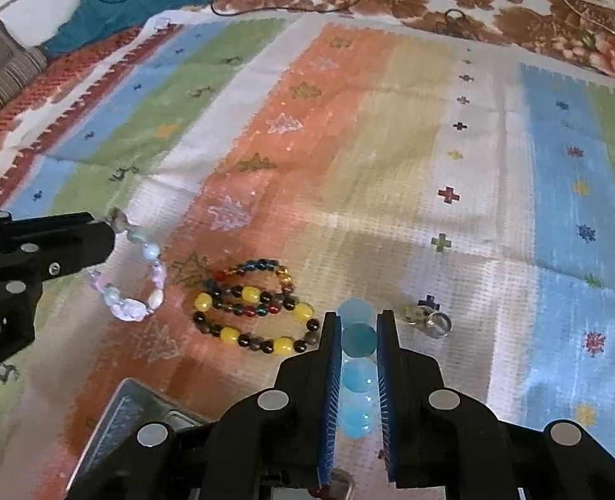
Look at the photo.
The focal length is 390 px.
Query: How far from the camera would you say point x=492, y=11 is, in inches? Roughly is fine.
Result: Point x=492, y=11 sits about 23 inches away.
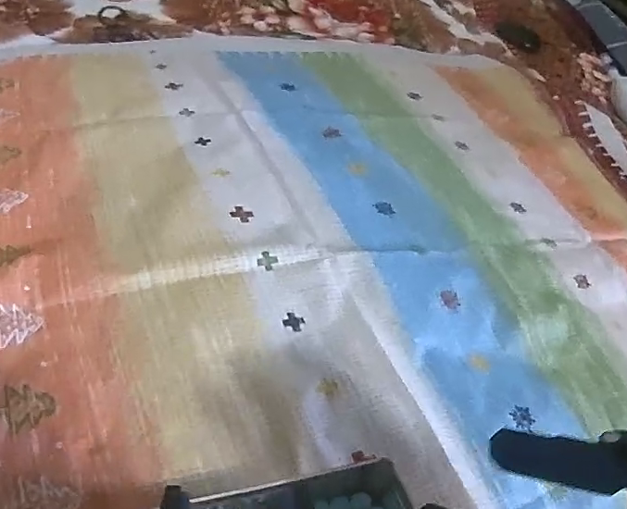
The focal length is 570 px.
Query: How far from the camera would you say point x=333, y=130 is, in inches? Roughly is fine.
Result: Point x=333, y=130 sits about 25 inches away.
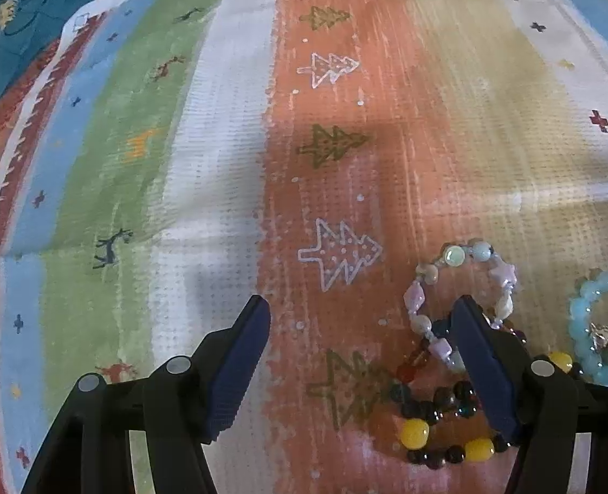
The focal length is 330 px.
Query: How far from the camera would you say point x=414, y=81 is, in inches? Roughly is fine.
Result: Point x=414, y=81 sits about 8 inches away.
